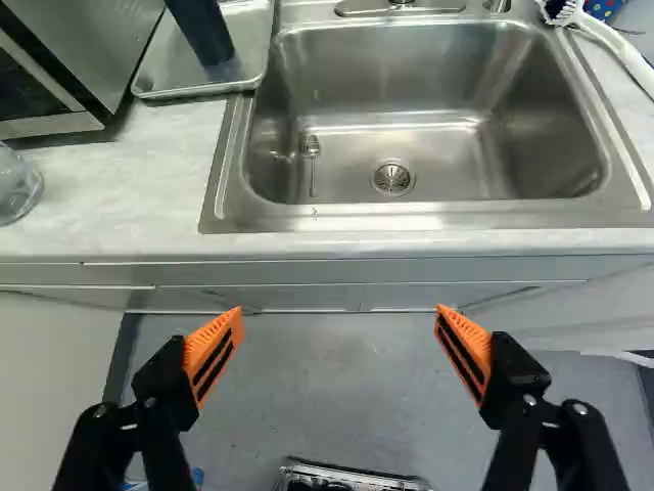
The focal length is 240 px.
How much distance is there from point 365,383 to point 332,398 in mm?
151

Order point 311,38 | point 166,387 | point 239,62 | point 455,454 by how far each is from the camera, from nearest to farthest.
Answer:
1. point 166,387
2. point 239,62
3. point 311,38
4. point 455,454

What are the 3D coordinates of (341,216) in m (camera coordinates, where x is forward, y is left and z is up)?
(0.334, -0.007, 0.053)

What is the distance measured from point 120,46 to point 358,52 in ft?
1.429

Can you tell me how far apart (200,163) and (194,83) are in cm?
18.1

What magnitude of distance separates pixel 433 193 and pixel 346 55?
0.360 metres

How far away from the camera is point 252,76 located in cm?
39.7

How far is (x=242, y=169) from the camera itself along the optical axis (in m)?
0.374

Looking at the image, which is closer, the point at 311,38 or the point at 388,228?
the point at 388,228

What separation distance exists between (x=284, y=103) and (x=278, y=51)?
91mm

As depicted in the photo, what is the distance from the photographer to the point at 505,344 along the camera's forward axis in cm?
12.3

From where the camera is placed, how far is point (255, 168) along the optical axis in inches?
15.91

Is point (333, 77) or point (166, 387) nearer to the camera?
point (166, 387)

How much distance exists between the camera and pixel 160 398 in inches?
4.12

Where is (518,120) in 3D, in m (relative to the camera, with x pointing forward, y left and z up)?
(0.522, -0.395, 0.291)

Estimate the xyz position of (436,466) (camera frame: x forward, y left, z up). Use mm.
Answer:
(933, -390, -822)

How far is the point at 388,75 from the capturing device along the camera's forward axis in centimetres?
55.9

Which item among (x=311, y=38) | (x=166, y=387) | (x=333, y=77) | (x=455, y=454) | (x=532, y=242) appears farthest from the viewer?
(x=455, y=454)

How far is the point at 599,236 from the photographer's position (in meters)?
0.309

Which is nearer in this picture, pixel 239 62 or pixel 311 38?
pixel 239 62

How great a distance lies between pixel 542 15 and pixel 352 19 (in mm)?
378

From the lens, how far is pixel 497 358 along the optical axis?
11.7 centimetres

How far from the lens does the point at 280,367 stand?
3.527 ft
